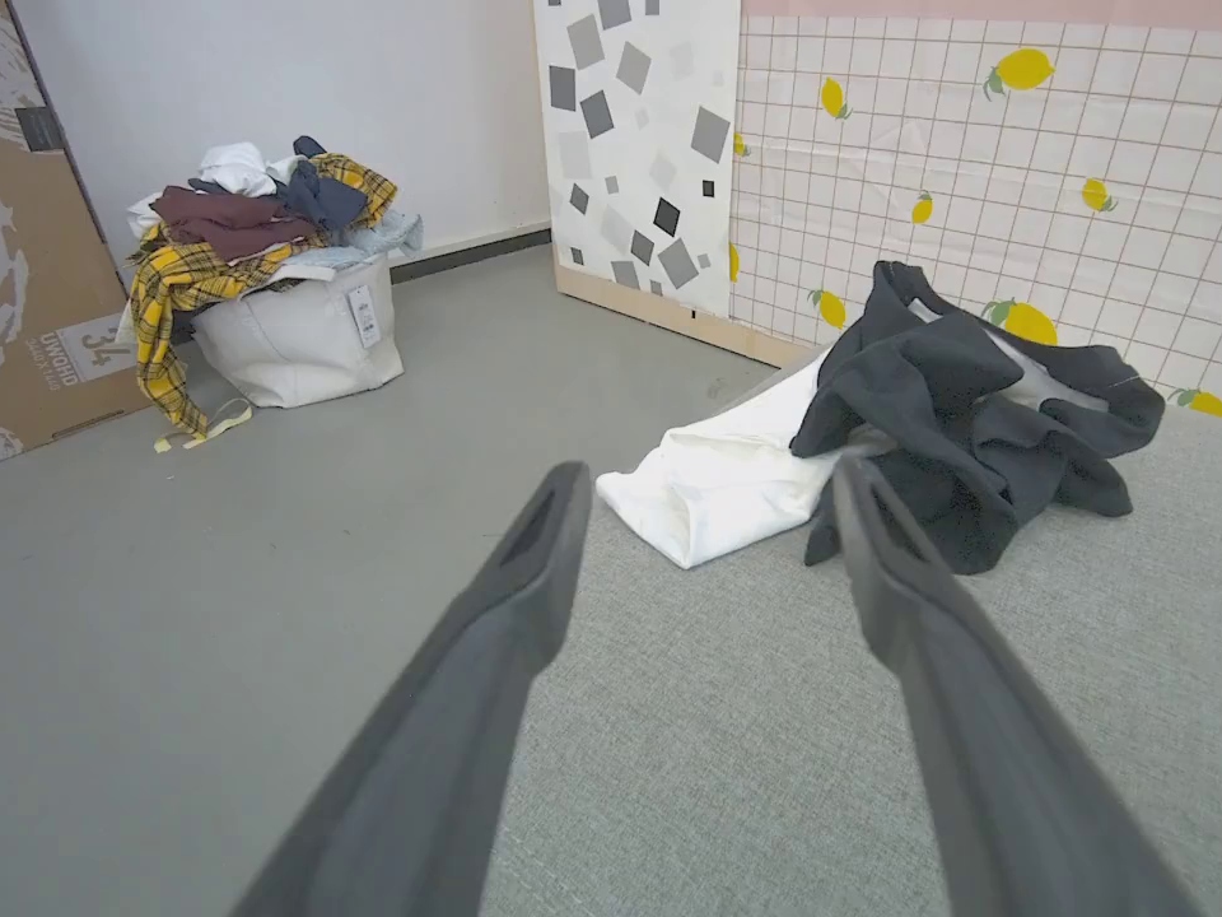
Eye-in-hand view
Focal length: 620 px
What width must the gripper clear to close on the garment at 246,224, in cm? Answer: 10.5 cm
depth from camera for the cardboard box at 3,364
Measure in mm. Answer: 1021 mm
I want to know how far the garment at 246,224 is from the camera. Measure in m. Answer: 0.998 m
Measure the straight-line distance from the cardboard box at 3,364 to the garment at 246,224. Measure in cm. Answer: 51.6 cm
